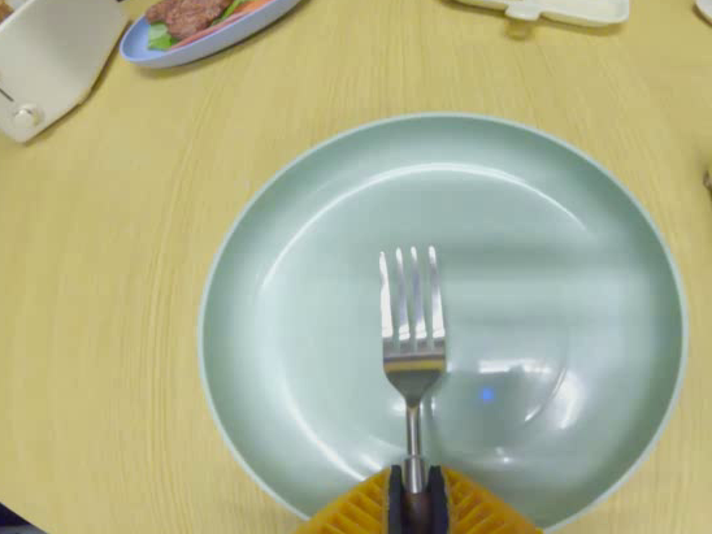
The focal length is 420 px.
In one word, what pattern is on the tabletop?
Woodgrain
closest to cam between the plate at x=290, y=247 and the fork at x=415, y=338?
the fork
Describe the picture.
A gripper with orange fingers holds a metal fork over an empty pale green plate on a light wooden table, with a blue dish of food behind it.
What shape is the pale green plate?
Round
